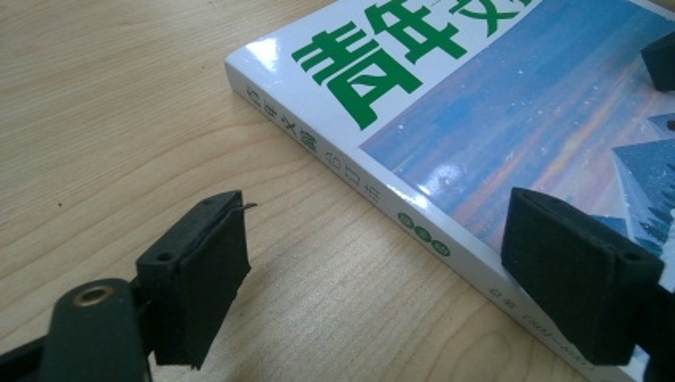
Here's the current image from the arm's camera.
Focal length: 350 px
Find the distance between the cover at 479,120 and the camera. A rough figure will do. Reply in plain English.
Estimated at 0.12 meters.
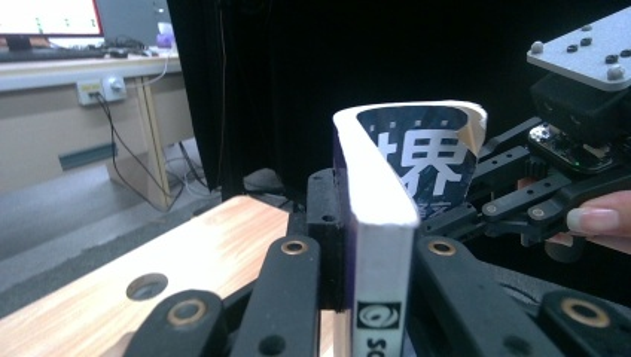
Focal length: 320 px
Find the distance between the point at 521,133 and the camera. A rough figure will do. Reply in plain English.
Estimated at 0.22 meters.
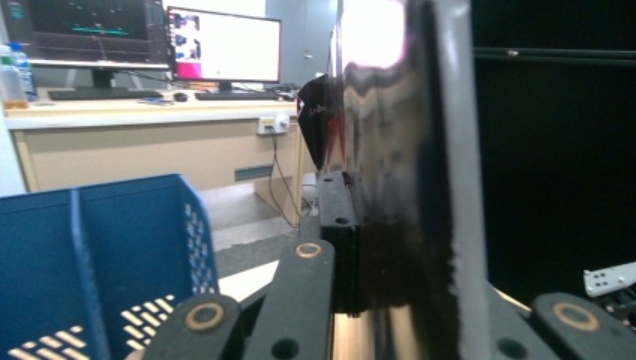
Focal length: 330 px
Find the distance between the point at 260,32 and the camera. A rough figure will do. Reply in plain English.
Estimated at 1.86 meters.
